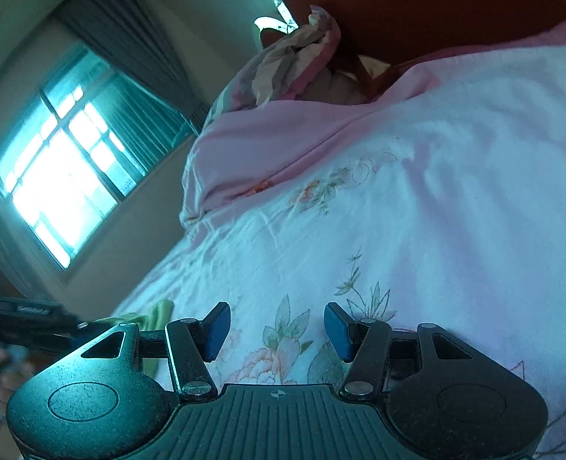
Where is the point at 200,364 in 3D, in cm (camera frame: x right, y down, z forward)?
(-2.2, 3.6, 6.5)

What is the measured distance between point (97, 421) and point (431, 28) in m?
0.647

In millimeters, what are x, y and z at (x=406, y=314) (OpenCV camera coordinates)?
(61, 41, 121)

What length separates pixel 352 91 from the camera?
23.64 inches

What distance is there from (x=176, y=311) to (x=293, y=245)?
21.7 cm

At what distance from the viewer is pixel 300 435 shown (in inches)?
1.64

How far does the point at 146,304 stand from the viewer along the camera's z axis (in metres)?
0.566

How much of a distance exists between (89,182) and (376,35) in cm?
201.9

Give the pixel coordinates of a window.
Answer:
(61,172)

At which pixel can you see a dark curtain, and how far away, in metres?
(131, 54), 1.362 metres

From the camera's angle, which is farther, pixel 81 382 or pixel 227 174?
pixel 227 174

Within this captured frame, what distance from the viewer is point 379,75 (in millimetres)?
579

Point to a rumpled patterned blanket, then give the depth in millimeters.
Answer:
(297,61), 556 millimeters

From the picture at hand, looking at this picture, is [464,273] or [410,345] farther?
[464,273]

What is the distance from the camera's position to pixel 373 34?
20.16 inches

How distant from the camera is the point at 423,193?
188mm

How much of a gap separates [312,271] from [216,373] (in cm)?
11.2

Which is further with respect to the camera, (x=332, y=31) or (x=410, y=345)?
(x=332, y=31)

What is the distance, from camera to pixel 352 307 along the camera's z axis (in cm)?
15.3

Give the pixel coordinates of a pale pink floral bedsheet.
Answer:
(389, 216)

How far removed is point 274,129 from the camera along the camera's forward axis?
53.3cm
